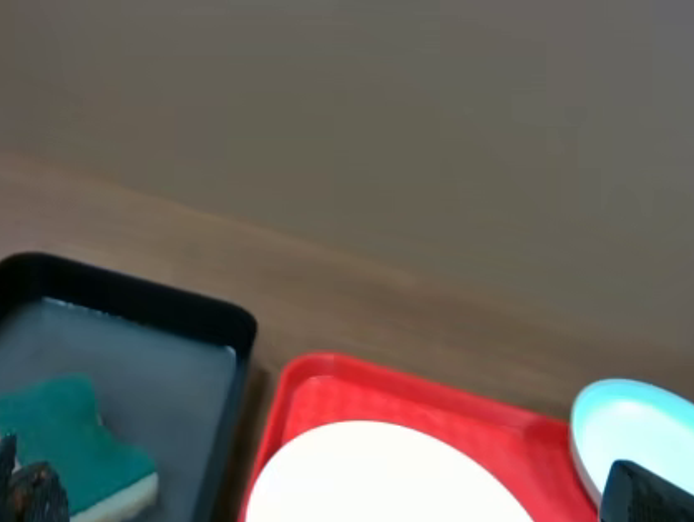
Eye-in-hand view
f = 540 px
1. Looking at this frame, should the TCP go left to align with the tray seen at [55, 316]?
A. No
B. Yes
B.
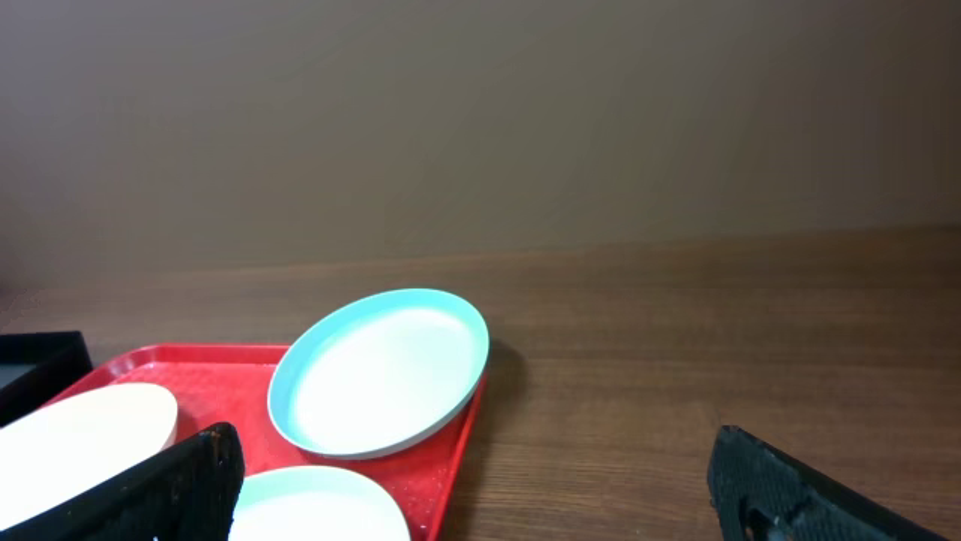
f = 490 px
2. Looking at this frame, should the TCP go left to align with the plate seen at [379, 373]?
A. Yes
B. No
A.
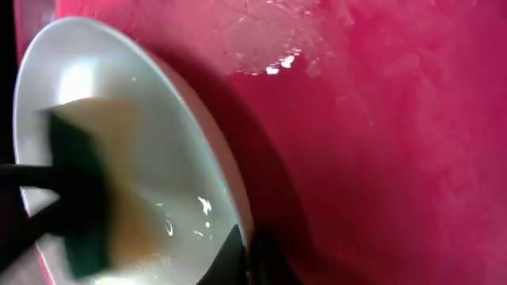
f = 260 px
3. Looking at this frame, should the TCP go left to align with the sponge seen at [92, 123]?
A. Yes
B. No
A.
